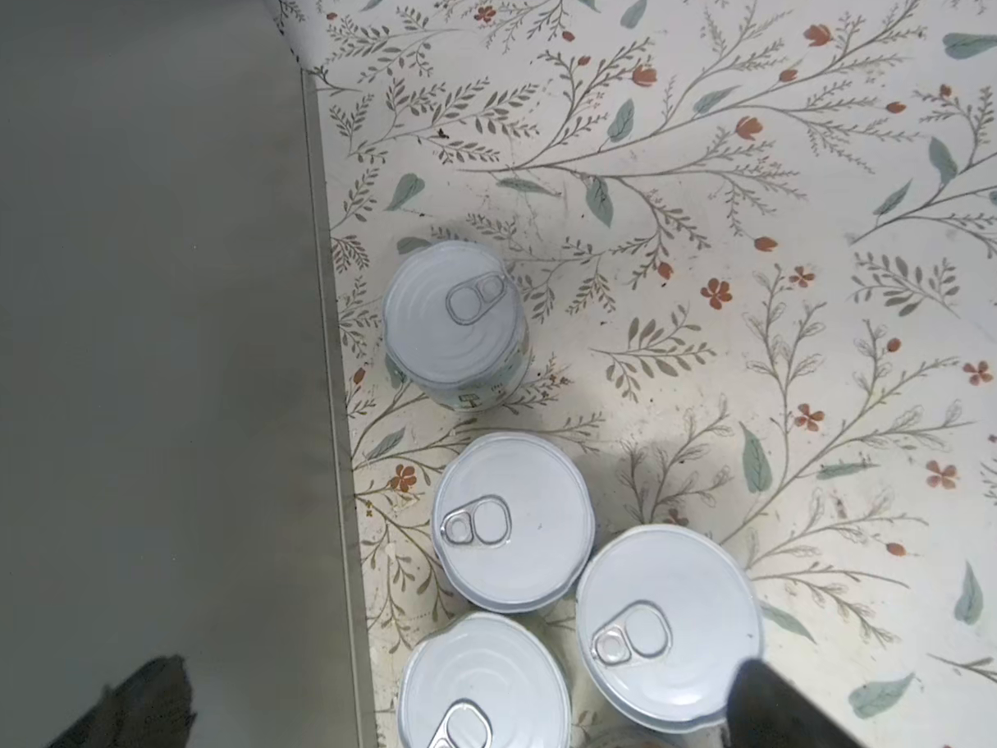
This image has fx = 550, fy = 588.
Give me the fingertip distance to the can located at [455, 324]. Use mm.
205 mm from the fingertips.
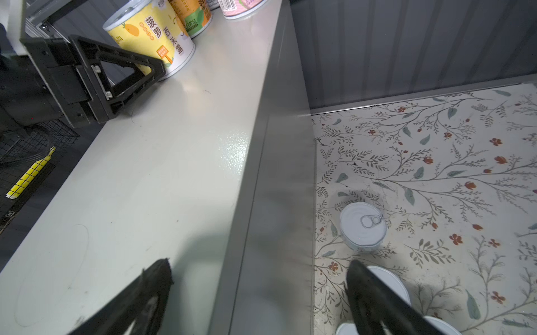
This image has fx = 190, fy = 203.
Give me the fingertip distance to the pink can located at [239, 12]. Use mm.
269 mm from the fingertips.
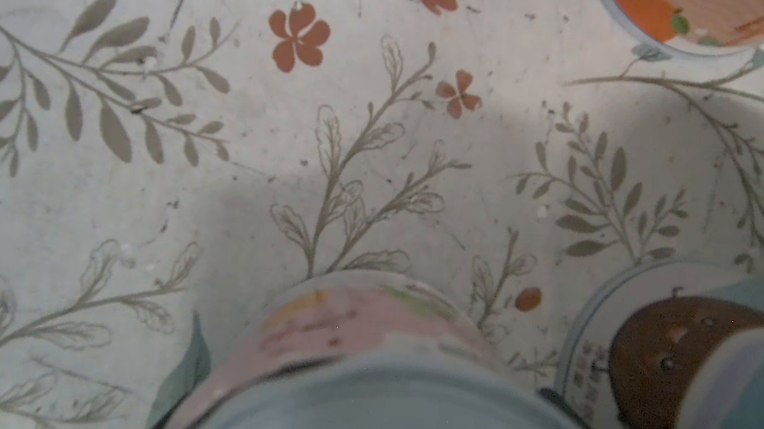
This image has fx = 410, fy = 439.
Give me the fingertip distance to the can located at [758, 397]. Use mm.
74 mm from the fingertips.
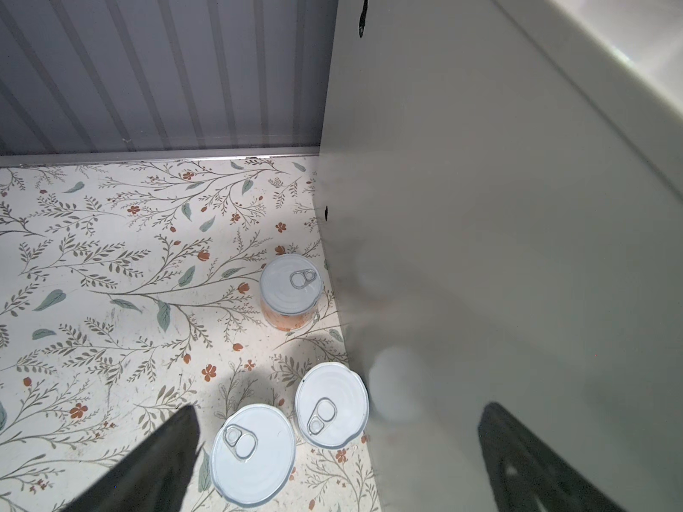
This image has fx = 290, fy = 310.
Give me the fingertip distance to the can located at [289, 280]. Use mm.
259 mm from the fingertips.
